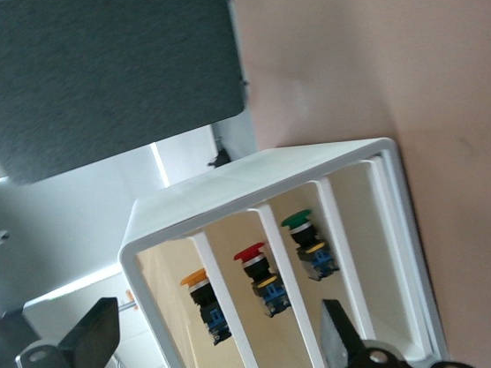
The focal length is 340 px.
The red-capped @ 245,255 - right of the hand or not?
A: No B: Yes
B
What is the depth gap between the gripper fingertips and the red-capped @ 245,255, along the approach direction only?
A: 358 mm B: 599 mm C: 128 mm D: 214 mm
D
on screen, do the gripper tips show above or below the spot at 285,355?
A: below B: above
B
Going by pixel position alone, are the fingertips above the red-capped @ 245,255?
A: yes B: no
B
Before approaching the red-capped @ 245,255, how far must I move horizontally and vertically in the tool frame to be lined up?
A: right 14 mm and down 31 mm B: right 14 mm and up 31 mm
A
